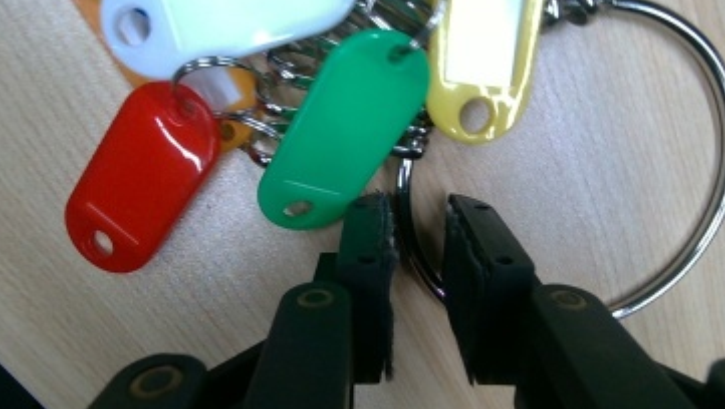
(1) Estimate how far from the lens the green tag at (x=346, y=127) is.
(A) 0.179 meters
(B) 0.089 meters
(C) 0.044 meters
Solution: (B) 0.089 meters
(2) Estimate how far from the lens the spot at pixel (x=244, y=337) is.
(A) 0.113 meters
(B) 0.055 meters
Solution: (A) 0.113 meters
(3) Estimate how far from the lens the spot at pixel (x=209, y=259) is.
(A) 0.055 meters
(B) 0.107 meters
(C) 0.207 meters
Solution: (B) 0.107 meters
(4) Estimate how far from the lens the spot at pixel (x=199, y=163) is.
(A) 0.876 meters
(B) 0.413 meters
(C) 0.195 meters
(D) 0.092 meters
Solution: (D) 0.092 meters
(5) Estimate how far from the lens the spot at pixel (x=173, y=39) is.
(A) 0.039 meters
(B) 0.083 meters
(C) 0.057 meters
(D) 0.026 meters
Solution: (B) 0.083 meters
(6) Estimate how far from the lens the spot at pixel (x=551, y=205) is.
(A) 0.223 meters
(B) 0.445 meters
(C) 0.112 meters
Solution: (C) 0.112 meters
